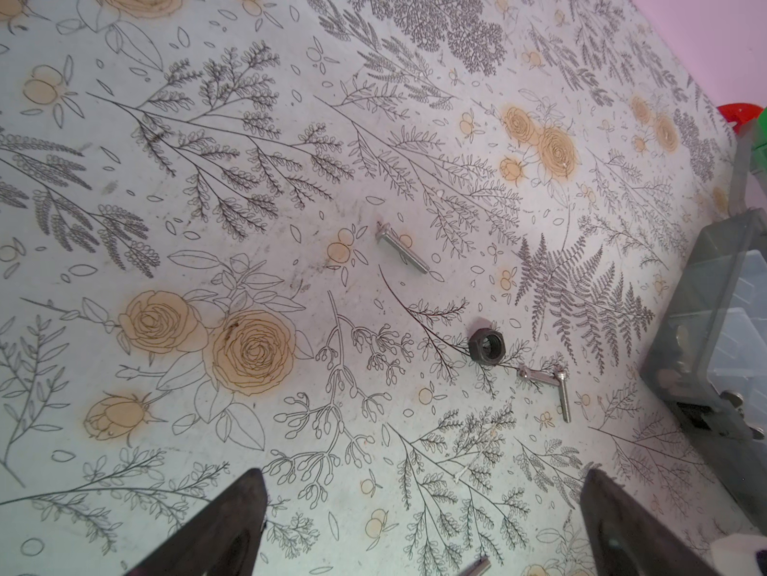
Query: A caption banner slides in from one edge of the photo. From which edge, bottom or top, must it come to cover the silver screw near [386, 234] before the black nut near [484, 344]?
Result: top
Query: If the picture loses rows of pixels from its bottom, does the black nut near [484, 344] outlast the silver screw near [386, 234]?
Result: no
